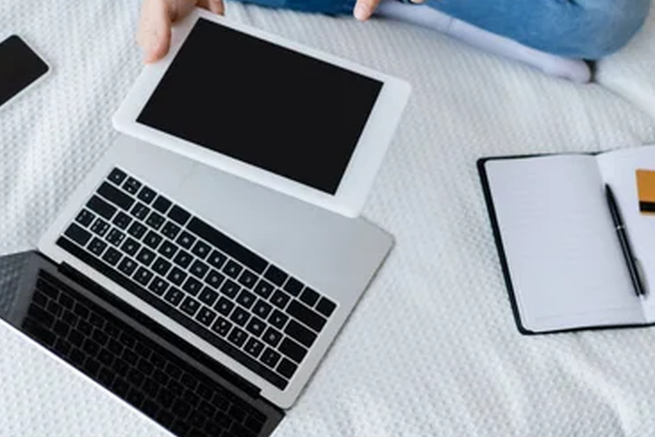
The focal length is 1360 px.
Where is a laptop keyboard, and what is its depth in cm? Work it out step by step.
Position in the image: (197, 275)
Edge pixels: (86, 207), (311, 346)
Span in the image = sqrt((311 - 86)^2 + (346 - 207)^2) = 264 px
True span: about 26.5 cm
Distance from the camera = focal length * true span / span in the image = 1360 * 26.5 / 264 = 136.5 cm
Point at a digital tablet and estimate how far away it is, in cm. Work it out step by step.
Position in the image: (268, 111)
Edge pixels: (140, 75), (386, 143)
Span in the image = sqrt((386 - 140)^2 + (143 - 75)^2) = 255 px
True span: about 24.6 cm
Distance from the camera = focal length * true span / span in the image = 1360 * 24.6 / 255 = 131.2 cm
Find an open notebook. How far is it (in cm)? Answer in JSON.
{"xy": [589, 243], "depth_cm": 141.3}
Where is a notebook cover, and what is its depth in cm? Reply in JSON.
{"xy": [645, 325], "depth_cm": 138.5}
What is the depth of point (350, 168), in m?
1.281
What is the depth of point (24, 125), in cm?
143.3
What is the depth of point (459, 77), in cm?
152.0
